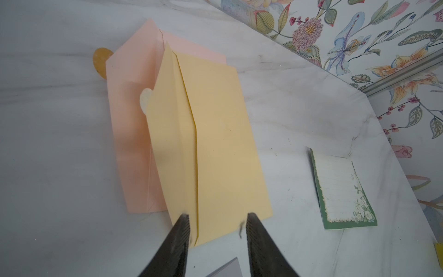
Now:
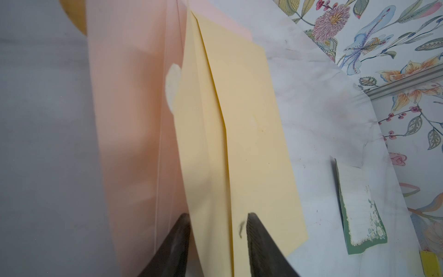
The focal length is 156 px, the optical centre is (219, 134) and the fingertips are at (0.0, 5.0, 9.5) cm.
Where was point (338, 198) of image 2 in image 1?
[314, 182]
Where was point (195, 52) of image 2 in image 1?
[174, 79]
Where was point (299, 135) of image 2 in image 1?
[271, 130]
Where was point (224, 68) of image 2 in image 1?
[199, 85]
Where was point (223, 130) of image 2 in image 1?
[194, 132]
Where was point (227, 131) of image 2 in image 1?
[197, 132]
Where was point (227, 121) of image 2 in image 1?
[198, 125]
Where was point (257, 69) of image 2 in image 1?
[228, 82]
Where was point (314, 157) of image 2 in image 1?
[287, 147]
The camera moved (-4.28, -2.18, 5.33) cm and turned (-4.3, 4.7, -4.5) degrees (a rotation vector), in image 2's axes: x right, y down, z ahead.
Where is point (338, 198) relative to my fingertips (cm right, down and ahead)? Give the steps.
Same point in image 1: (314, 182)
Lens distortion: small
With the camera's turn undone = (314, 182) rotated by (4.3, -4.7, 4.5) degrees = (292, 174)
Disparity in x = 292 - 338 = -46 px
Pixels from centre = 292 - 219 = 73 px
Depth = (focal length × move right - pixels from centre × move ahead) / disparity = (156 × (-4.28) - 73 × 5.33) / (-46) = (-667.68 - 389.09) / (-46) = -1056.77 / (-46) = 23.0 cm
Right of the camera ≈ 17.6 cm
Down from the camera ≈ 8.8 cm
From the fingertips = (right, down, depth) - fingertips = (17.6, 8.8, 23.0) - (0.0, 5.0, 9.5) = (17.6, 3.8, 13.5) cm
If I closed now, would that point be between the fingertips? no
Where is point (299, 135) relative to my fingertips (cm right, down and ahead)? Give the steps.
Same point in image 1: (271, 130)
Lens distortion: small
With the camera's turn undone = (271, 130) rotated by (4.3, -4.7, 4.5) degrees = (258, 122)
Disparity in x = 258 - 299 = -41 px
Pixels from centre = 258 - 219 = 39 px
Depth = (focal length × move right - pixels from centre × move ahead) / disparity = (156 × (-4.28) - 39 × 5.33) / (-41) = (-667.68 - 207.87) / (-41) = -875.55 / (-41) = 21.4 cm
Right of the camera = (x - centre x) × depth / focal length = (299 - 219) × 21.4 / 156 = 11.0 cm
Down from the camera = (y - centre y) × depth / focal length = (135 - 134) × 21.4 / 156 = 0.1 cm
From the fingertips = (right, down, depth) - fingertips = (11.0, 0.1, 21.4) - (0.0, 5.0, 9.5) = (11.0, -4.9, 11.9) cm
If I closed now, would that point be between the fingertips? no
